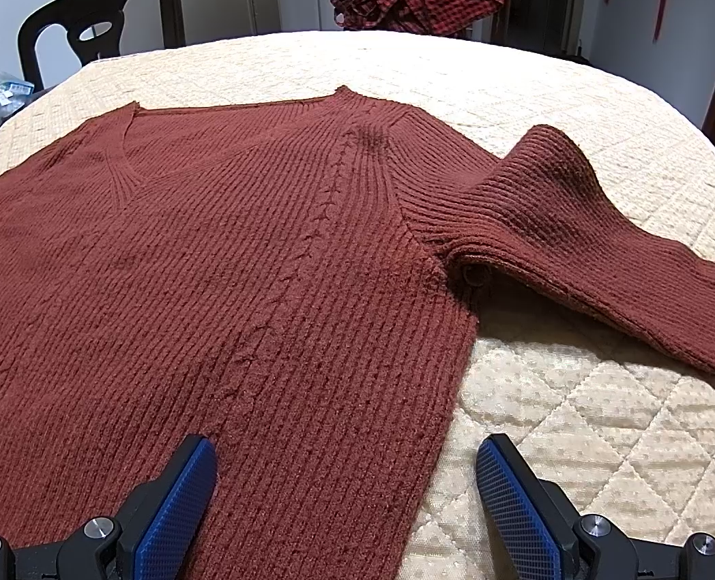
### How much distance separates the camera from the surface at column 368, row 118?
24.4 cm

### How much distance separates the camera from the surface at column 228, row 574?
8.4 cm

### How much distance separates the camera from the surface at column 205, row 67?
40.8 cm

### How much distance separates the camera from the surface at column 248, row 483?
10.2 cm

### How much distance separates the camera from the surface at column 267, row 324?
13.6 cm

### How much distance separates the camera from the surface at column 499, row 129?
25.8 cm

